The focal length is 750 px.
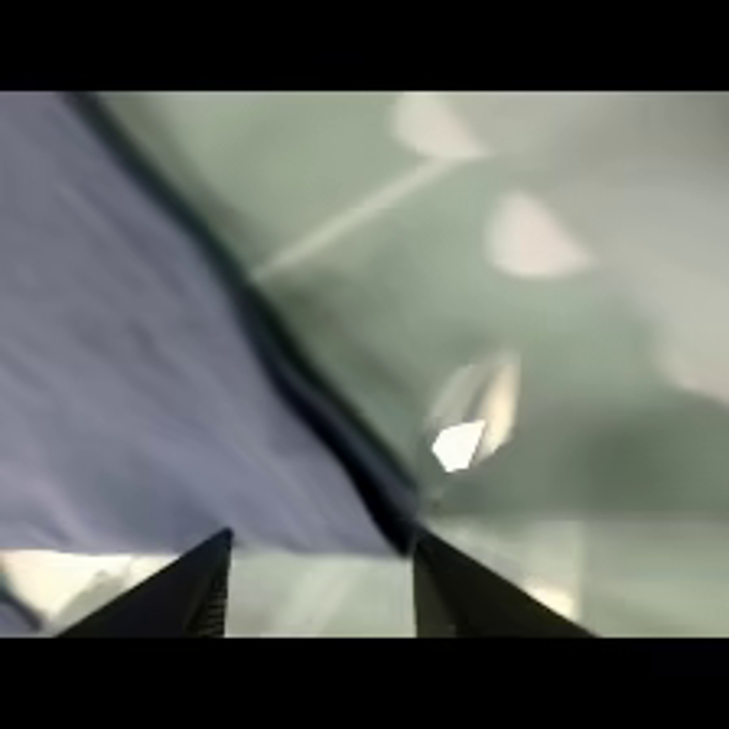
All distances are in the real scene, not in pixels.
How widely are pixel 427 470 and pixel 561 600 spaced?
50 millimetres

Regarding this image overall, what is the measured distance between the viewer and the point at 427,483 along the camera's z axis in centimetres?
19.0

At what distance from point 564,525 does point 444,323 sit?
0.193 ft

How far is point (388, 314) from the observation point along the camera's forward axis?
16.0cm

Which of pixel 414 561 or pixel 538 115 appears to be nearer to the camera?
pixel 538 115

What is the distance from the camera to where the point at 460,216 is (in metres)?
0.137

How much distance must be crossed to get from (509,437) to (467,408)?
11mm

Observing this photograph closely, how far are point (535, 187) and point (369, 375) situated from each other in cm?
6.2

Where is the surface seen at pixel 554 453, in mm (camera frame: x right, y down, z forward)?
(52, 11, 162)

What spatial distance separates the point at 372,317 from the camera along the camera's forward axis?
0.163 m

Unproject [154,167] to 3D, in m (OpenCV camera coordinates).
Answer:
(-0.036, -0.053, 0.166)

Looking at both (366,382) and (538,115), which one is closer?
(538,115)

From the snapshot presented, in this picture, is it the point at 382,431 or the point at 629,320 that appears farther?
the point at 382,431

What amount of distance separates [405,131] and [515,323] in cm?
4.2

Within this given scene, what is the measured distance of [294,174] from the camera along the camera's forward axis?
14.8 cm

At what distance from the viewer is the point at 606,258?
0.128 meters

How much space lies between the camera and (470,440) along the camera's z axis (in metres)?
0.172

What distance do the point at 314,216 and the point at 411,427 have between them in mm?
57

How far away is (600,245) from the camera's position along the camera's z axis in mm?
127

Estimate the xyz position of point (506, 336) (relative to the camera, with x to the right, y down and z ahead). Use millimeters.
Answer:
(38, -14, 149)

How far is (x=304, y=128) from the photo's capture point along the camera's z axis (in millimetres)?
141
